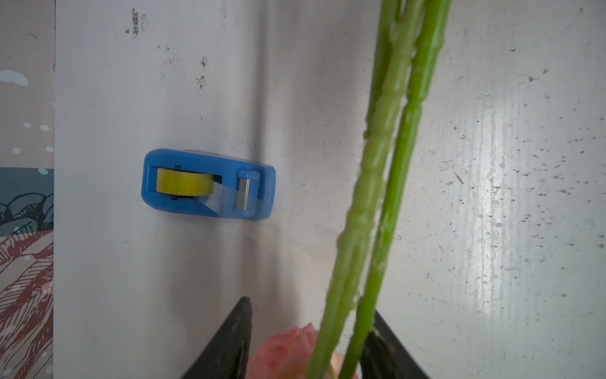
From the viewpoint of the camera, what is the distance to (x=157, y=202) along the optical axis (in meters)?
0.20

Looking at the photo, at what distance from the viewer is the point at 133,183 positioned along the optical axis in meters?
0.27

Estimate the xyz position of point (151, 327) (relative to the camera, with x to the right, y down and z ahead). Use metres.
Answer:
(-0.185, 0.163, 0.261)

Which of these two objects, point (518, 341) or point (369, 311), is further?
point (518, 341)

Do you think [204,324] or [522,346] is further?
[204,324]

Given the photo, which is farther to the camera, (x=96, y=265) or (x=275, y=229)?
(x=96, y=265)

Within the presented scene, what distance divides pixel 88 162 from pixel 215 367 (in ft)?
1.16

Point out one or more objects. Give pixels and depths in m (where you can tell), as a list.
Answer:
- pink rose [289,350]
- tape [183,185]: 0.178 m
- blue dispenser [210,183]: 0.193 m

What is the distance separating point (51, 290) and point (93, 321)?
12.0 cm

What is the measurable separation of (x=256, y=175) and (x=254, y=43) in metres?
0.14

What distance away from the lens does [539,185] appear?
0.17 metres

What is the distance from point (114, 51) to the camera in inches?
10.65

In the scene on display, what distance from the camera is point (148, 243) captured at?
0.26 meters

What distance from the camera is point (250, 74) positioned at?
8.82 inches

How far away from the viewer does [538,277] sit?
0.17 meters

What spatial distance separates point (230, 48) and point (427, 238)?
264 millimetres

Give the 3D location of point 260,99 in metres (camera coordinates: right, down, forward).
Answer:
(-0.043, -0.084, 0.222)

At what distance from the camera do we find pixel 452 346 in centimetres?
18.1
